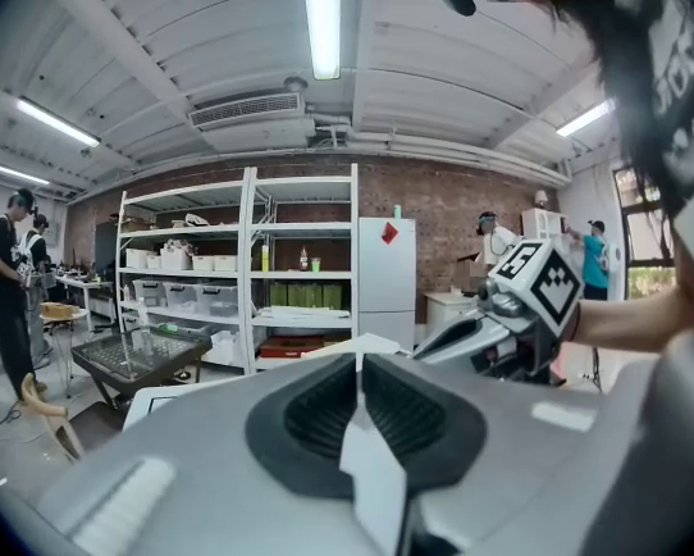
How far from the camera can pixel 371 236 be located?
1680 millimetres

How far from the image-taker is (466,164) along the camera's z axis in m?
2.19

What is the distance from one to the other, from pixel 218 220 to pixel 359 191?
1.91 m

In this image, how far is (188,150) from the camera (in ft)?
7.21

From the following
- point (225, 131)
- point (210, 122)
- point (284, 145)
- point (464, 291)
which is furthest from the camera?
point (464, 291)

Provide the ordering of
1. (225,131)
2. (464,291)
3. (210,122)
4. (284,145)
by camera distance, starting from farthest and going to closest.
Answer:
(464,291) → (284,145) → (225,131) → (210,122)

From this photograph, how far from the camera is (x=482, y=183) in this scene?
7.461 ft

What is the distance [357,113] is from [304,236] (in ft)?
5.00

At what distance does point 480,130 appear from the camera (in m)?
1.83

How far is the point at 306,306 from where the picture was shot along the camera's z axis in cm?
191.3

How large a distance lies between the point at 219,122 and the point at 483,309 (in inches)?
107.13

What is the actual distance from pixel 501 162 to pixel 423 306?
2354 millimetres

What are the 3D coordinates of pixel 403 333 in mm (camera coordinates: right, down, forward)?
(530, 531, 1755)

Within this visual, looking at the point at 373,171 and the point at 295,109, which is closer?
the point at 295,109

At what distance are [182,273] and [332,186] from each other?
1.77 meters

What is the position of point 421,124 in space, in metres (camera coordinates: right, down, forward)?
(0.963, -1.969, 1.942)

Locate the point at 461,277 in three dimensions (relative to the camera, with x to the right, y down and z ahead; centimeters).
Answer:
(154.0, 1.4, 236.5)

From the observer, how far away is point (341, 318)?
178.7 centimetres

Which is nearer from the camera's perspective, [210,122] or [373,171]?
[210,122]

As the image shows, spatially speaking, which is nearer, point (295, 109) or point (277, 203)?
point (295, 109)

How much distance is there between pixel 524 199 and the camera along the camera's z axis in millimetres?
2291

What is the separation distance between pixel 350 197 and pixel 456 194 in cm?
151.0

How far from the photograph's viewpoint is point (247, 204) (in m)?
1.59
